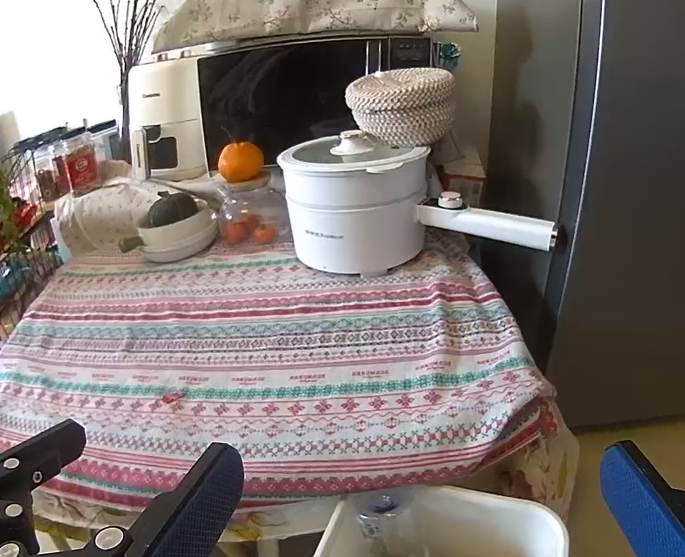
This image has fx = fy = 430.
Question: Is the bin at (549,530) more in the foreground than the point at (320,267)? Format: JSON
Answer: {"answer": true}

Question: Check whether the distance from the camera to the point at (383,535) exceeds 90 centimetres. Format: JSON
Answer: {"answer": false}

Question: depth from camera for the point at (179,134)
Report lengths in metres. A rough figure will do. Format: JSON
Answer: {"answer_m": 0.89}

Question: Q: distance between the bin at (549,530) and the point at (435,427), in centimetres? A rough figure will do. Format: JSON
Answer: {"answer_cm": 16}

